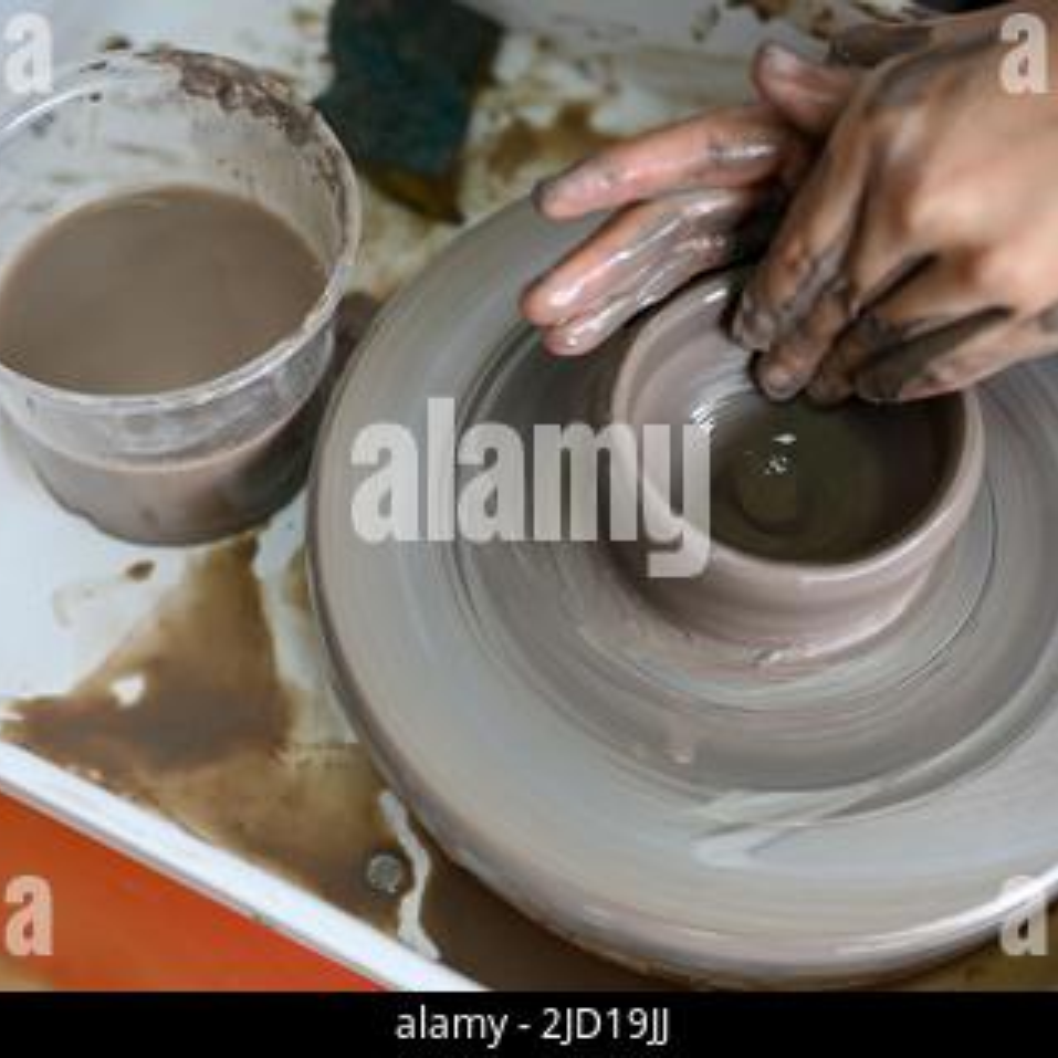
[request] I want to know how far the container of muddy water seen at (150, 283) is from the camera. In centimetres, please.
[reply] ~79.2 centimetres.
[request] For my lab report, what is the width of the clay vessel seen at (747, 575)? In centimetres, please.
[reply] ~9.4 centimetres.
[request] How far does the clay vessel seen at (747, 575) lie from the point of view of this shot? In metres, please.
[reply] ~0.655 metres.
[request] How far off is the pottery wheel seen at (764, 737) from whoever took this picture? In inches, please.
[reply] ~27.0 inches.
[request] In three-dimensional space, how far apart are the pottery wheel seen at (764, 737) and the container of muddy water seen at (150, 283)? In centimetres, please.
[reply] ~23.8 centimetres.
